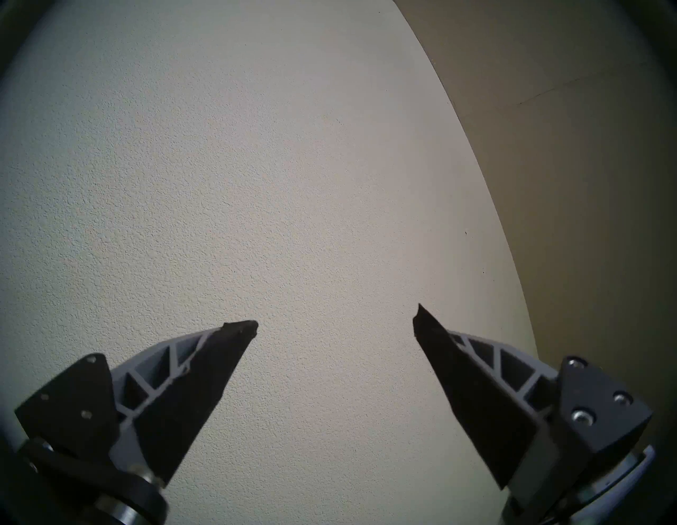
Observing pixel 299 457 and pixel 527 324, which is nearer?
pixel 299 457

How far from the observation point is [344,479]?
14.96 inches

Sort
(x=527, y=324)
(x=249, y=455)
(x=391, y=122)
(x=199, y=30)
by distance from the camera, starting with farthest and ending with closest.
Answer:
(x=527, y=324) > (x=391, y=122) > (x=199, y=30) > (x=249, y=455)

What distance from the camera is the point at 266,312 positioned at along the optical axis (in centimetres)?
36.1

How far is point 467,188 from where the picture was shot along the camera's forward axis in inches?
48.30

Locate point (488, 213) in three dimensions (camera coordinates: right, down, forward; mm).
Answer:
(881, -251, 1410)

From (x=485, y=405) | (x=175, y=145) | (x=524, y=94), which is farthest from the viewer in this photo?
(x=524, y=94)

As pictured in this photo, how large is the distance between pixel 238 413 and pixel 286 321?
137mm

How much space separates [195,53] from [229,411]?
54.0 cm

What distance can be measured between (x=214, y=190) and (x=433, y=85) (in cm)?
144.5

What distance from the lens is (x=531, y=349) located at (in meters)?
1.603

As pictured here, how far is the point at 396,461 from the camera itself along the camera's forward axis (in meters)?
0.471

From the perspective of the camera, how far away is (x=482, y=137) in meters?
1.461

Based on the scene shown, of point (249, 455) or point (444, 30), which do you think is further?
point (444, 30)

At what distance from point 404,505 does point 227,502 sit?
0.419 metres

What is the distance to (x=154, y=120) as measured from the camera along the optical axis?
303 millimetres

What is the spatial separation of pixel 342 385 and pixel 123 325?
33.4cm

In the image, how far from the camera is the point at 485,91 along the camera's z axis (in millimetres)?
1336

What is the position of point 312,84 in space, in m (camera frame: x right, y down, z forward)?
(-0.050, -0.395, 0.554)

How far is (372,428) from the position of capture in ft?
1.471

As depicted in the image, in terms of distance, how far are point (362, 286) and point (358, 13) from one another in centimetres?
108.5

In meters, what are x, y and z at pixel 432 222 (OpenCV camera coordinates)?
(0.317, -0.114, 0.823)

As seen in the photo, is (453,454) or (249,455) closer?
(249,455)
